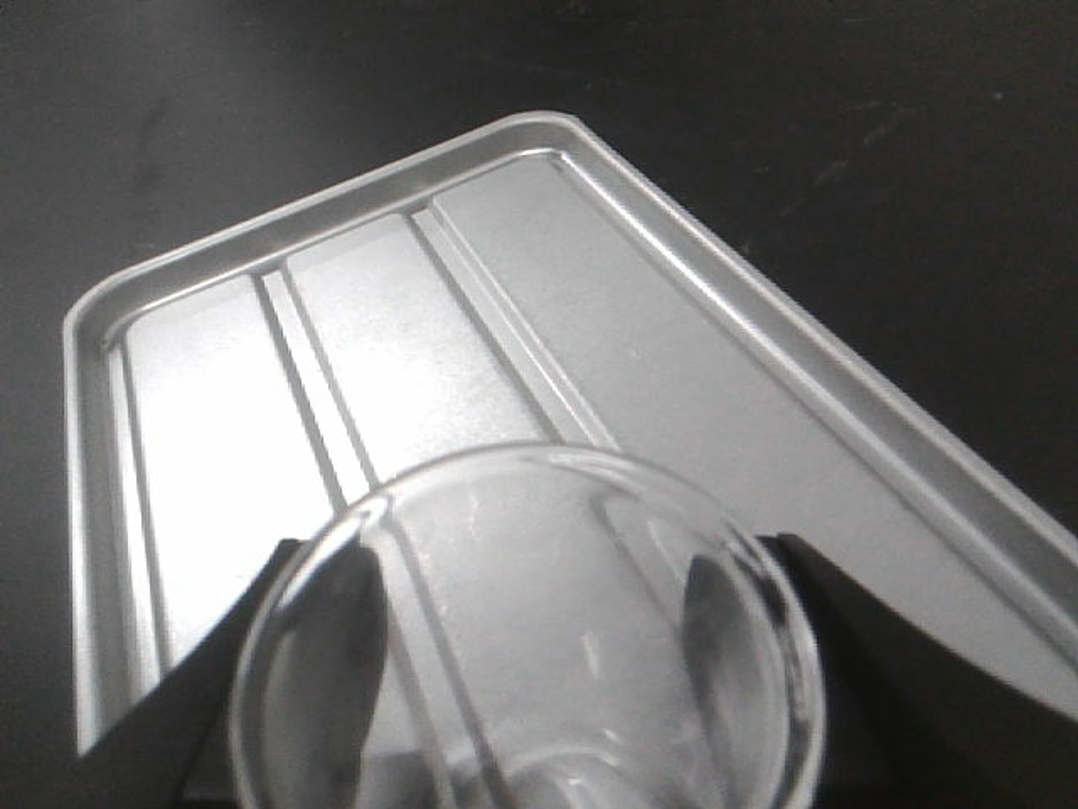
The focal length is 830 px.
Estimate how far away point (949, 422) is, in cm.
15.6
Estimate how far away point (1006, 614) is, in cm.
12.7
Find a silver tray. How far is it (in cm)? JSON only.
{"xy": [499, 287], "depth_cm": 20.6}
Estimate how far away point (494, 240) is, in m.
0.22
